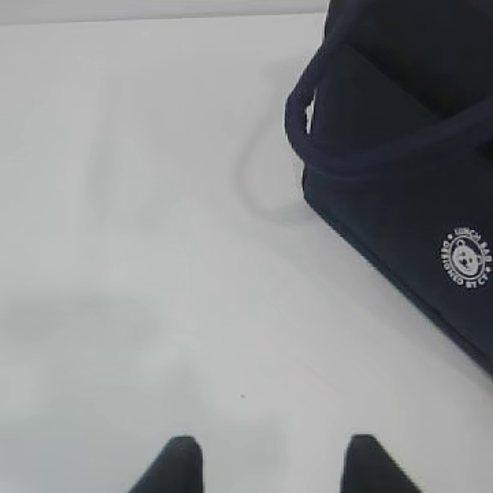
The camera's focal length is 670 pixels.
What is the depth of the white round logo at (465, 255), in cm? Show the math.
Real span ~ 3.3 cm
Opposite edges: (449, 235), (486, 283)
Apparent span = sqrt((486 - 449)**2 + (283 - 235)**2) = 61 px
Distance from the camera = focal length * real span / apparent span = 670 * 3.3 / 61 = 36.2 cm
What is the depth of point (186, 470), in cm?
10.3
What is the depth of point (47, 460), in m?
0.384
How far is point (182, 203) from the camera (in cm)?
50.9
